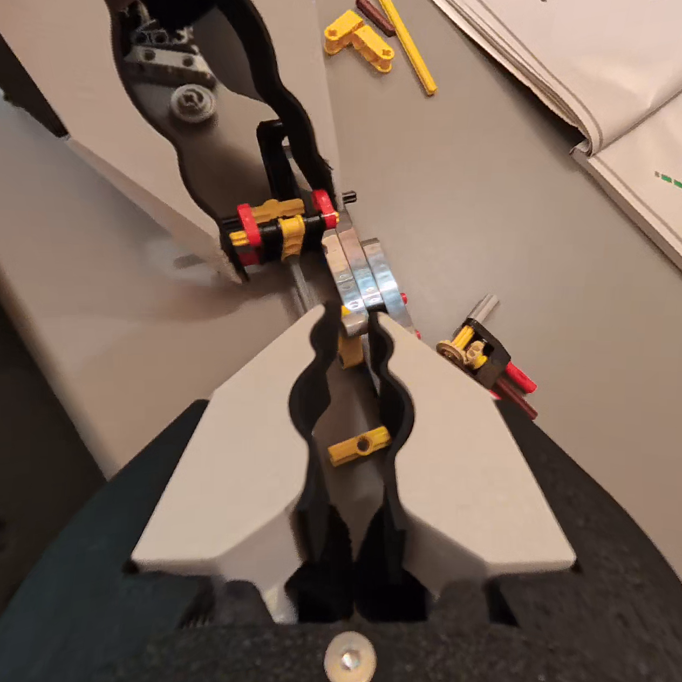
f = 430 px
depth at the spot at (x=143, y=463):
80mm
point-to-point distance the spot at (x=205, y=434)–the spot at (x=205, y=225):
81mm
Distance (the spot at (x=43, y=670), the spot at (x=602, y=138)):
255mm
